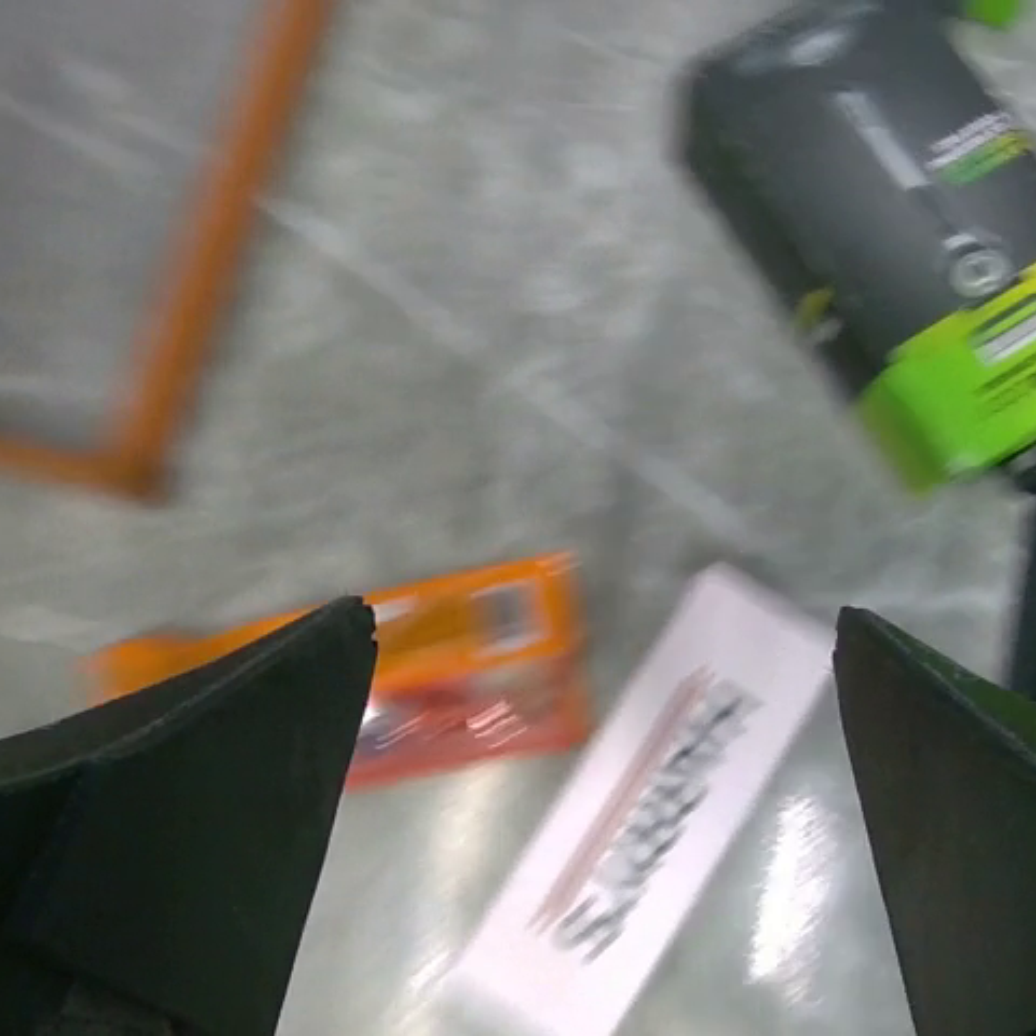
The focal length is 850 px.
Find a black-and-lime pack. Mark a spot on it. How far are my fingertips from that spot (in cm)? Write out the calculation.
Where the fingertips would meet: pixel (602, 624), depth ≈ 14.9 cm
Black-and-lime pack: pixel (890, 199), depth ≈ 30.2 cm
Forward = object depth - fingertip depth = 30.2 - 14.9 = 15.3 cm
Right of the fingertips ≈ 9.7 cm
Down from the fingertips ≈ -13.4 cm
Distance = √(forward² + right² + down²) = √(15.3² + 9.7² + (-13.4)²) = 22.5 cm
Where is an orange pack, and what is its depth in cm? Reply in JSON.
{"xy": [478, 668], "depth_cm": 31.1}
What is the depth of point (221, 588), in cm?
32.7
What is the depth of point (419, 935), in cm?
30.7
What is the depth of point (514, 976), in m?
0.273
